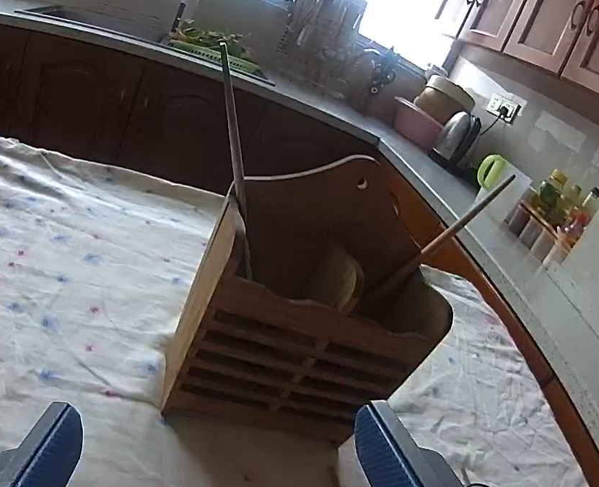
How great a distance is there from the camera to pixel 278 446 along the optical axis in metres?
0.287

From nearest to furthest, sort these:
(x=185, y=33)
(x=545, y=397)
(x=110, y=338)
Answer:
(x=110, y=338) < (x=545, y=397) < (x=185, y=33)

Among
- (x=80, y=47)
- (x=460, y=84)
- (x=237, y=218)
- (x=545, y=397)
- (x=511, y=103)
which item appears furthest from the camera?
(x=460, y=84)

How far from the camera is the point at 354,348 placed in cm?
25.6

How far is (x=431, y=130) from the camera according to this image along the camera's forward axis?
159.6cm

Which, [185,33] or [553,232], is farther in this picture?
[185,33]

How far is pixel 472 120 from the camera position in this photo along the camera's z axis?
142.6cm

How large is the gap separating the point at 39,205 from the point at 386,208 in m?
0.317

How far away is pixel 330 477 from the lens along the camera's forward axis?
0.285 m

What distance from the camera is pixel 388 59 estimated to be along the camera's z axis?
157.2 cm

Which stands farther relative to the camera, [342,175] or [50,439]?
[342,175]

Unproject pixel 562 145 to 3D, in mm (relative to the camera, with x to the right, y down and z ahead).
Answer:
(918, -351, 1318)

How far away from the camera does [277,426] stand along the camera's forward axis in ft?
0.949

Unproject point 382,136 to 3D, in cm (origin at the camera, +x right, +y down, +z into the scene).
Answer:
(27.0, -34.0, 138.2)

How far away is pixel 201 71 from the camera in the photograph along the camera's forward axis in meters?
1.142

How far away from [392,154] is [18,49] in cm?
109.4

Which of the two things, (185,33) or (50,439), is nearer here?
(50,439)

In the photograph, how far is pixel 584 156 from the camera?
1.222 metres

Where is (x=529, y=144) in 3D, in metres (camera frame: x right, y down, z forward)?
(0.861, -0.376, 1.469)

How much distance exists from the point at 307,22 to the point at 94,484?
158.0cm

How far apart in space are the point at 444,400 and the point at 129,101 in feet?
3.605

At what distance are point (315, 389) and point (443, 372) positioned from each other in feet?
0.867

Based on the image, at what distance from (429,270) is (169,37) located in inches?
43.96
